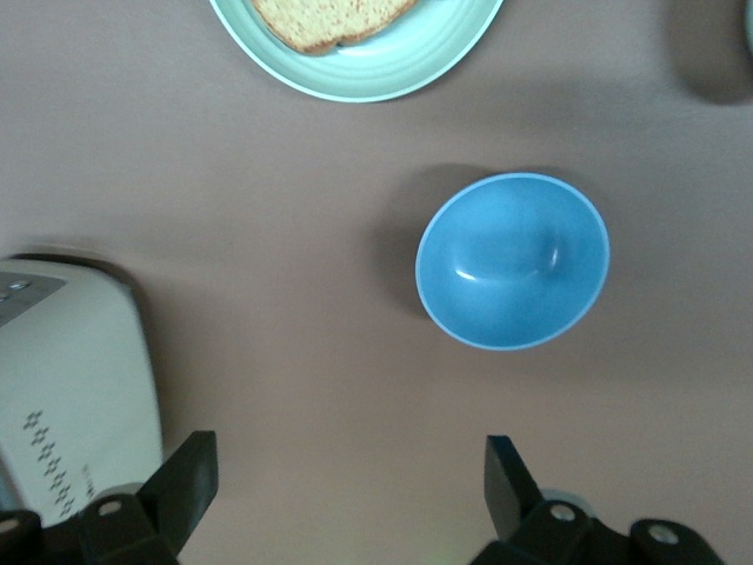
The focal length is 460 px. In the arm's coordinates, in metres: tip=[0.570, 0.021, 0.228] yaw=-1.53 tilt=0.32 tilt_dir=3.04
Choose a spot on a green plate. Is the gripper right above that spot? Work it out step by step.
Green plate: at (425, 44)
Going straight down, the gripper lands at: (379, 250)
Gap right in the picture ~ 0.034 m
Gap up in the picture ~ 0.152 m
Picture right, in the arm's axes = (cos(yaw), sin(yaw)) = (cos(-1.53), sin(-1.53)) = (0.041, -0.999)
Picture up, in the arm's axes = (-sin(yaw), cos(yaw)) = (0.999, 0.041)
Move = gap right * picture right + gap up * picture up = 0.034 * (0.041, -0.999) + 0.152 * (0.999, 0.041) = (0.153, -0.028) m
Target = tip + move = (0.570, 0.021) + (0.153, -0.028) = (0.723, -0.007) m
Distance to move = sqrt(0.153**2 + (-0.028)**2) = 0.156 m
Lined up (within 0.02 m)? 0.156 >= 0.02, so no
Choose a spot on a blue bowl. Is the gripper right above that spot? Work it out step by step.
Blue bowl: at (513, 258)
Going straight down, the gripper lands at: (379, 250)
Gap right in the picture ~ 0.108 m
Gap up in the picture ~ -0.002 m
Picture right, in the arm's axes = (cos(yaw), sin(yaw)) = (cos(-1.53), sin(-1.53)) = (0.041, -0.999)
Picture up, in the arm's axes = (-sin(yaw), cos(yaw)) = (0.999, 0.041)
Move = gap right * picture right + gap up * picture up = 0.108 * (0.041, -0.999) + (-0.002) * (0.999, 0.041) = (0.002, -0.108) m
Target = tip + move = (0.570, 0.021) + (0.002, -0.108) = (0.572, -0.087) m
Distance to move = sqrt(0.002**2 + (-0.108)**2) = 0.108 m
Lined up (within 0.02 m)? 0.108 >= 0.02, so no
